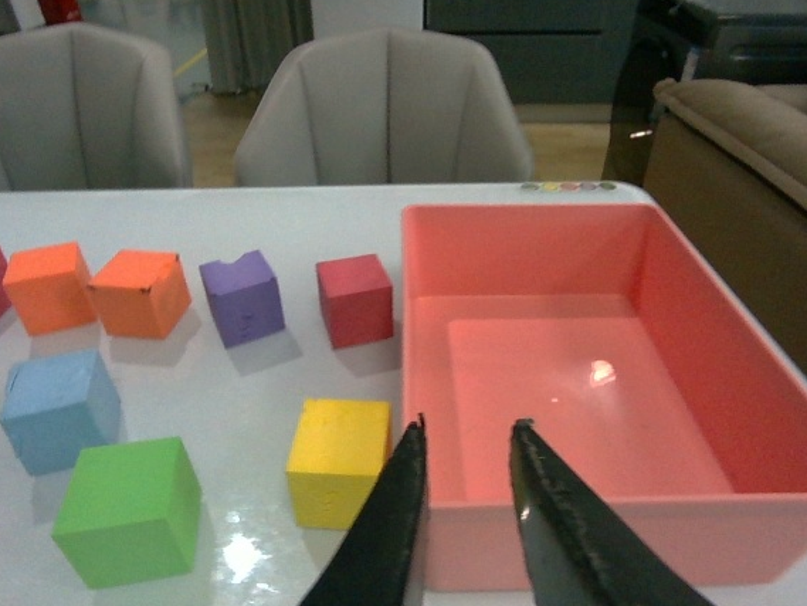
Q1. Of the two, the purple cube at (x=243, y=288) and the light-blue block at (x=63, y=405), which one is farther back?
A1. purple cube

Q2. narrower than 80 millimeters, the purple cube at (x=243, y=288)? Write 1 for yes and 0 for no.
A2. 1

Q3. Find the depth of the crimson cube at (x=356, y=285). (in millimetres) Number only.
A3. 499

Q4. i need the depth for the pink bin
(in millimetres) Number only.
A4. 553

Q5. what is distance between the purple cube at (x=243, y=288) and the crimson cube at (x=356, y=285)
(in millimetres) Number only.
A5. 100

